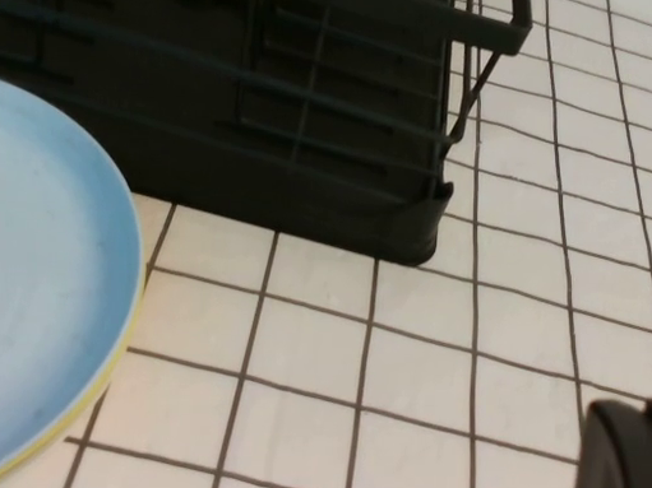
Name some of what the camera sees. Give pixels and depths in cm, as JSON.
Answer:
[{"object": "yellow plate", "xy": [8, 466], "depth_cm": 25.3}]

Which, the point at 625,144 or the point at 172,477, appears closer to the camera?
the point at 172,477

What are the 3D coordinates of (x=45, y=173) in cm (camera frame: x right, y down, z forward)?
(-12.2, -3.1, 33.6)

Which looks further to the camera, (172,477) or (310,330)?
(310,330)

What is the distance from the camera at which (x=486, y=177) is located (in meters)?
0.449

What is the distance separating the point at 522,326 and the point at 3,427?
0.794 feet

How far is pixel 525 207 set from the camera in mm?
442

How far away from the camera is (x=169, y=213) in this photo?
370 millimetres

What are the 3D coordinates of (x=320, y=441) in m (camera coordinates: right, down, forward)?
(-0.002, 0.082, 0.321)

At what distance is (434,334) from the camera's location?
0.369m

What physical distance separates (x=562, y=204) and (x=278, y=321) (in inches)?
7.79

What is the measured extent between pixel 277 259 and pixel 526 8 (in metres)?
0.158

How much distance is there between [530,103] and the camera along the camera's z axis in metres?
0.503

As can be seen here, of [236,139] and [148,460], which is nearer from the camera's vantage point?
[148,460]

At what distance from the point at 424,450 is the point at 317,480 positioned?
50 millimetres

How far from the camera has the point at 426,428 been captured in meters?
0.337

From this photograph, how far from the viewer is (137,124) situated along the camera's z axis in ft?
1.222

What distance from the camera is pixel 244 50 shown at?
0.434 metres
